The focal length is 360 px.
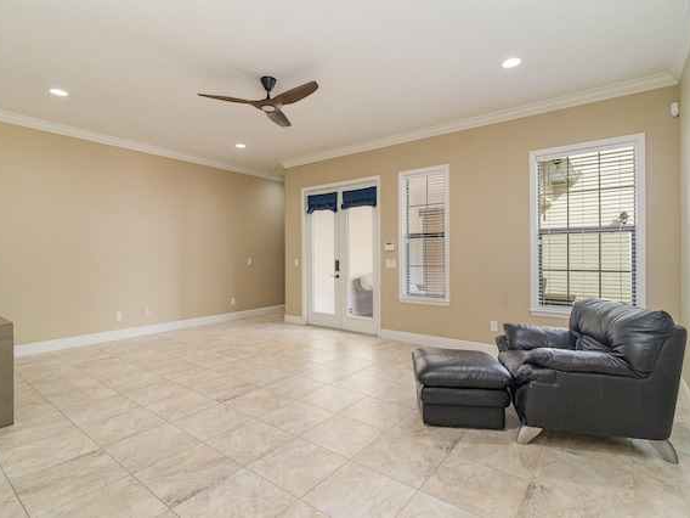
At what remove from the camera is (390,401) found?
10.5 ft

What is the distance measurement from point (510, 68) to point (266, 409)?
3810mm

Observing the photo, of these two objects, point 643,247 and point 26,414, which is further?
point 643,247

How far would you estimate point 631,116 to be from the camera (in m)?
3.84

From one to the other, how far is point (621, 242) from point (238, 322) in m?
5.87

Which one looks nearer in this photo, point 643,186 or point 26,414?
point 26,414

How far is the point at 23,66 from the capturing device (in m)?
3.25

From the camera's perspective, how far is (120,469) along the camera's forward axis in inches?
85.2

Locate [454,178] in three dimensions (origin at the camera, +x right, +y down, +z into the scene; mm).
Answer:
(1468, -1084, 4906)

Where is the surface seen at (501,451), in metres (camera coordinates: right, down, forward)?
(1.02, 1.27, 2.42)

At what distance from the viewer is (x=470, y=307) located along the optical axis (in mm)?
4779

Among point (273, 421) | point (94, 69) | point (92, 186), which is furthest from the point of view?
point (92, 186)

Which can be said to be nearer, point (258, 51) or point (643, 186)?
point (258, 51)

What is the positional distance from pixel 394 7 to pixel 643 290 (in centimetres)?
358

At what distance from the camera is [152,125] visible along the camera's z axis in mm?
4814

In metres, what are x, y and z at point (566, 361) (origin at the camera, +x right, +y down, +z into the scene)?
(1.41, 0.65, 2.36)

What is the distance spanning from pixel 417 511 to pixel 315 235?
5.13 metres

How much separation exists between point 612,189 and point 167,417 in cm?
487

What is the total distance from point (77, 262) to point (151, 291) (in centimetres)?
114

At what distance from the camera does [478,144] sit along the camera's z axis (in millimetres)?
4730

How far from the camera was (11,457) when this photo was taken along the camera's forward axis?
2289mm

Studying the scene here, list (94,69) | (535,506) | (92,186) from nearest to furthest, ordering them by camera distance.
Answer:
(535,506) < (94,69) < (92,186)

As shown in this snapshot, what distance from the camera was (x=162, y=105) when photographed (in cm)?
415
